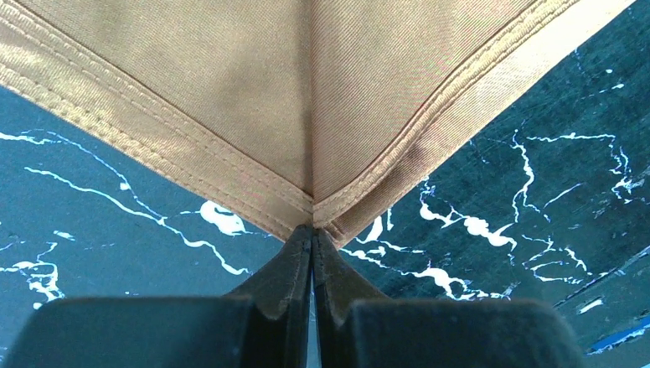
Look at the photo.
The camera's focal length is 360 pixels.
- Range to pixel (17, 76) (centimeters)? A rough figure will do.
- ~10 centimeters
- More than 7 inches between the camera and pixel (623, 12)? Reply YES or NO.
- NO
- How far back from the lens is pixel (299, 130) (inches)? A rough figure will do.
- ~5 inches
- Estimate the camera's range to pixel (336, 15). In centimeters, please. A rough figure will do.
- ~10 centimeters
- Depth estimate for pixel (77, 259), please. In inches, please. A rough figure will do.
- ~6 inches
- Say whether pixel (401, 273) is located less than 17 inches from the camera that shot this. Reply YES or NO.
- YES
